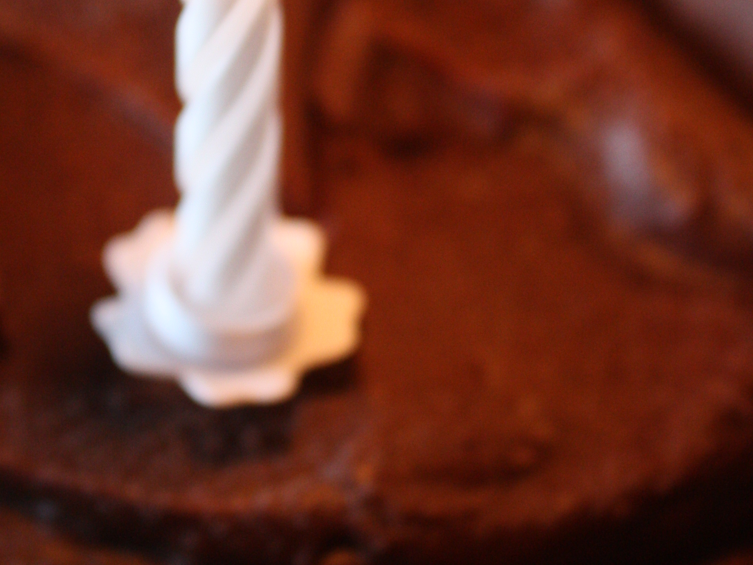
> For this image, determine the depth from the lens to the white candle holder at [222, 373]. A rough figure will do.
140 millimetres
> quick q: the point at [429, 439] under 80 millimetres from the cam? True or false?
false
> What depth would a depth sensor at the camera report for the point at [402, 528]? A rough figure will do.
137 millimetres
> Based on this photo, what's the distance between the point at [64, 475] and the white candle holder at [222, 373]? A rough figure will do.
10 millimetres
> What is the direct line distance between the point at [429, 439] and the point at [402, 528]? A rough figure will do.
6 millimetres
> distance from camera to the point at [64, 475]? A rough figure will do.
138 millimetres
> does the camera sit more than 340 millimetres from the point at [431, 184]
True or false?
false
